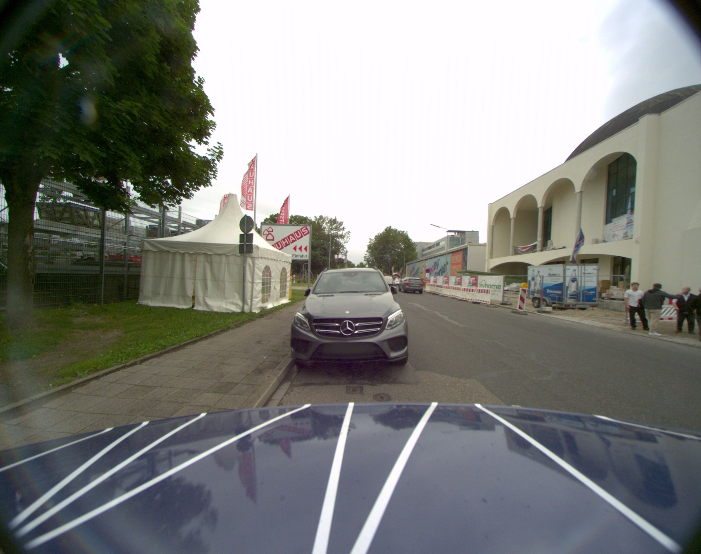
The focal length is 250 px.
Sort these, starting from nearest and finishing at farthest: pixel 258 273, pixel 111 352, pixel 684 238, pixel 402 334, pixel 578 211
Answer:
pixel 402 334
pixel 111 352
pixel 258 273
pixel 684 238
pixel 578 211

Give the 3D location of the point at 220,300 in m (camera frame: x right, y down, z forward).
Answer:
(-4.47, 0.70, 8.35)

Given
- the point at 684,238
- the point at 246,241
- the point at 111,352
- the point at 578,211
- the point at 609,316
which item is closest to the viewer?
the point at 111,352

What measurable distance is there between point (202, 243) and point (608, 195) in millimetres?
27797

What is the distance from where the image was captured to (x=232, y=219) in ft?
32.5

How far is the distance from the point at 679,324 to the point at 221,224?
16686mm

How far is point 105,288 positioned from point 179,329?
5456 millimetres

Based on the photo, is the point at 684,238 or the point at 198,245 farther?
the point at 684,238

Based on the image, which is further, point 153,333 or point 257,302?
point 257,302

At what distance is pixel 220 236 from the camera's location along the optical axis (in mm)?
9062

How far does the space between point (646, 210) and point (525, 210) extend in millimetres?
18323

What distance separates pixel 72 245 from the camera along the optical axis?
7333mm

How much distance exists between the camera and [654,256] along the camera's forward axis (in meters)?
14.6

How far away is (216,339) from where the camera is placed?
226 inches

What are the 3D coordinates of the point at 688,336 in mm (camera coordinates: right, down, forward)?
(11437, 1927, 8373)

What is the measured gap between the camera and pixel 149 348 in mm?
4723

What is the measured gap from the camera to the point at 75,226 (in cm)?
747

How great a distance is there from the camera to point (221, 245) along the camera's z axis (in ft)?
28.0

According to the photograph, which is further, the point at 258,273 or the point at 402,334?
the point at 258,273

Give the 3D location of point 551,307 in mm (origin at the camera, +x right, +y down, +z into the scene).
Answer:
(11264, 1580, 13914)

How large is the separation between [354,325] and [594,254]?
22.9 metres

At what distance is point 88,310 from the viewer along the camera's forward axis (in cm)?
761

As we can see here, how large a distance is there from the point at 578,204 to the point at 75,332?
28646 millimetres
